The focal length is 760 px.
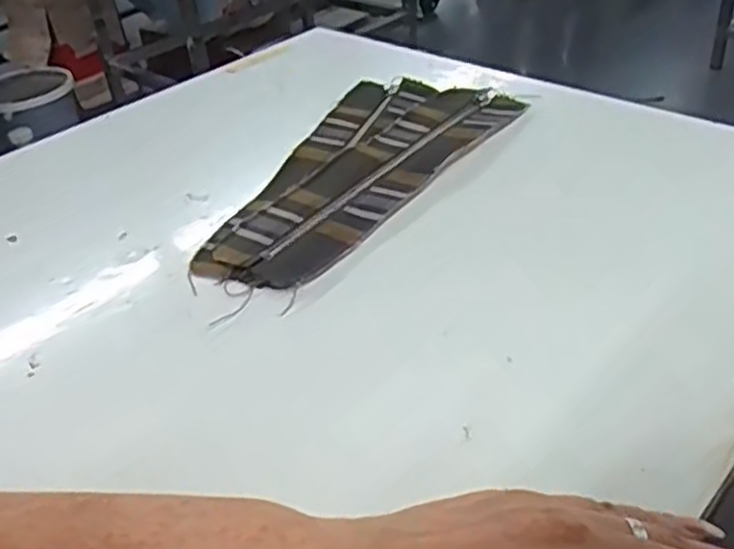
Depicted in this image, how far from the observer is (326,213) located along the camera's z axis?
0.449m

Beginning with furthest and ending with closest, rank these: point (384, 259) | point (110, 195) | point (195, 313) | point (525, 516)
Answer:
point (110, 195), point (384, 259), point (195, 313), point (525, 516)

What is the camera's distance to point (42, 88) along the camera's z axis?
6.526 feet

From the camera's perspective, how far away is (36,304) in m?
0.519

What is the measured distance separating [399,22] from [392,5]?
0.068 meters

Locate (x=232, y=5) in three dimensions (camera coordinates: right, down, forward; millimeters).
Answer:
(-420, -845, 2390)

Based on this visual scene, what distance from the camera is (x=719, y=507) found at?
0.878 feet

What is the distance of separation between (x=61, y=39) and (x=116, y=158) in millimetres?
1849

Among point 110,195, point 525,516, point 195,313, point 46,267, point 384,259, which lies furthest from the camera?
point 110,195

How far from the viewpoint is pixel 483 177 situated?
0.480 metres

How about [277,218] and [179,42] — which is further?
[179,42]

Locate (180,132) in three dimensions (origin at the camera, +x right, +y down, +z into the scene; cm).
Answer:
(-14.8, -11.2, 60.4)

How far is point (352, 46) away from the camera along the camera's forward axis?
0.661 meters

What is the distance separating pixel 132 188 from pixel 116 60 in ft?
5.903

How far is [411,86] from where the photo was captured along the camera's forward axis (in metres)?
0.578

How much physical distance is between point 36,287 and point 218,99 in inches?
8.46

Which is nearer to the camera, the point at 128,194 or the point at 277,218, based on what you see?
the point at 277,218

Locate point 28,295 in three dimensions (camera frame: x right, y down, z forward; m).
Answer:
(-0.230, 0.014, 0.518)

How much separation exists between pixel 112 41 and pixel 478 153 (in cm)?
207.1

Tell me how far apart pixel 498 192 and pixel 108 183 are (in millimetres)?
297

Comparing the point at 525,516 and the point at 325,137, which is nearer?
the point at 525,516

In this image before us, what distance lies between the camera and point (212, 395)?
1.251 ft

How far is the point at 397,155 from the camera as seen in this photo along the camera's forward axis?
49.7 cm
